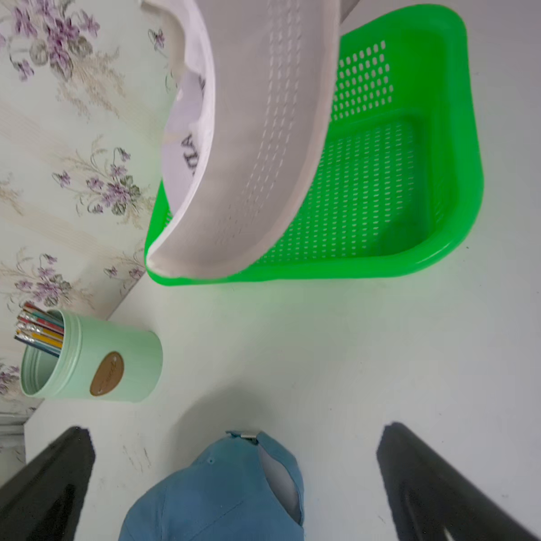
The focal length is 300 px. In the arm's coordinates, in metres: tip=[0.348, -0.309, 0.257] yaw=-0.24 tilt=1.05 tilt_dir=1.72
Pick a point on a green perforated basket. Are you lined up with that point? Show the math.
Green perforated basket: pixel (390, 207)
Where the gripper would land if it went straight down: (384, 430)
Gap right in the picture: about 0.051 m
Gap up in the picture: about 0.212 m
Picture right, in the arm's axes = (cos(yaw), sin(yaw)) = (cos(-0.24), sin(-0.24)) = (0.971, -0.238)
Picture up, in the arm's axes = (-sin(yaw), cos(yaw)) = (0.238, 0.971)
Move = gap right * picture right + gap up * picture up = 0.051 * (0.971, -0.238) + 0.212 * (0.238, 0.971) = (0.100, 0.194) m
New position = tip + move = (0.348, -0.309) + (0.100, 0.194) = (0.448, -0.115) m
Length of the move = sqrt(0.100^2 + 0.194^2) = 0.218 m
Lined up (within 0.02 m)? 0.218 >= 0.02, so no
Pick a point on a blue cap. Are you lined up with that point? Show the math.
Blue cap: pixel (216, 500)
Where the gripper would land if it went straight down: (384, 430)
Gap right in the picture: about -0.125 m
Gap up in the picture: about -0.048 m
Picture right, in the arm's axes = (cos(yaw), sin(yaw)) = (cos(-0.24), sin(-0.24)) = (0.971, -0.238)
Picture up, in the arm's axes = (-sin(yaw), cos(yaw)) = (0.238, 0.971)
Move = gap right * picture right + gap up * picture up = -0.125 * (0.971, -0.238) + (-0.048) * (0.238, 0.971) = (-0.133, -0.017) m
New position = tip + move = (0.348, -0.309) + (-0.133, -0.017) = (0.215, -0.326) m
Length of the move = sqrt((-0.133)^2 + (-0.017)^2) = 0.134 m
Lined up (within 0.02 m)? 0.134 >= 0.02, so no
